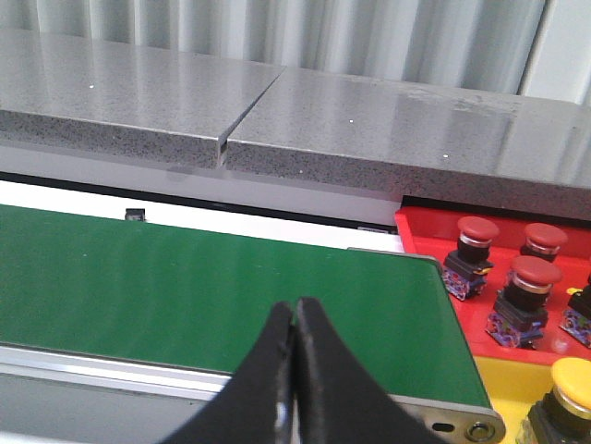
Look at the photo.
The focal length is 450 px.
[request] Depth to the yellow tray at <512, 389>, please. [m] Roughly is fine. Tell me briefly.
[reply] The depth of the yellow tray at <512, 389> is 0.34 meters.
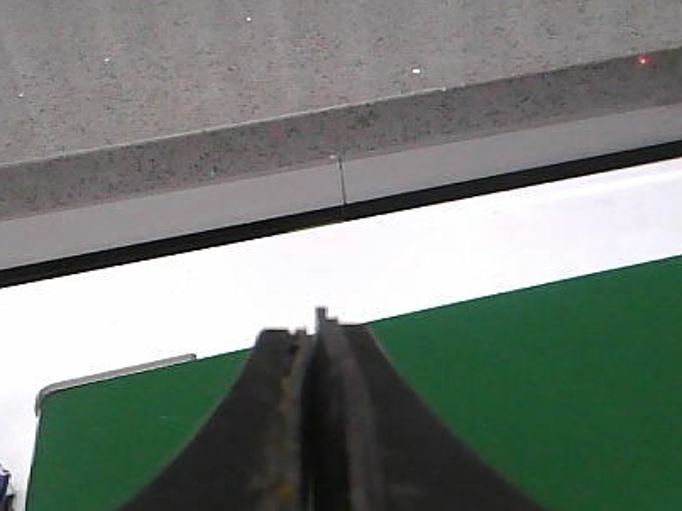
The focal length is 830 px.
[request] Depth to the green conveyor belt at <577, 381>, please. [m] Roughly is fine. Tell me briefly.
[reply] The depth of the green conveyor belt at <577, 381> is 0.38 meters.
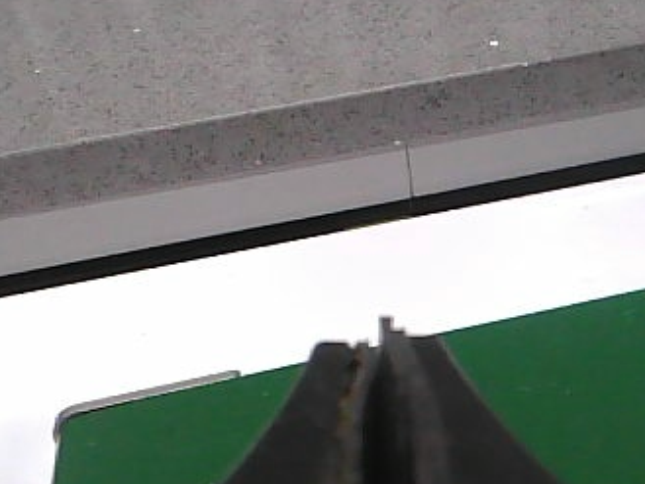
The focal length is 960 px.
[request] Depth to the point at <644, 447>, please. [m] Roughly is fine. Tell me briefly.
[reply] The depth of the point at <644, 447> is 0.35 meters.
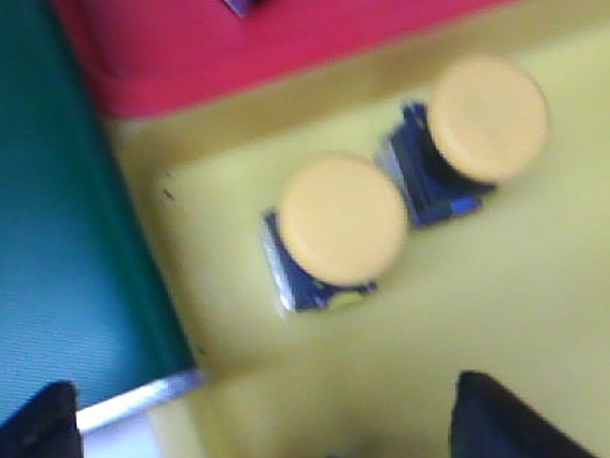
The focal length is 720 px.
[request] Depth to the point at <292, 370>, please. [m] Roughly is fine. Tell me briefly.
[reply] The depth of the point at <292, 370> is 0.28 meters.
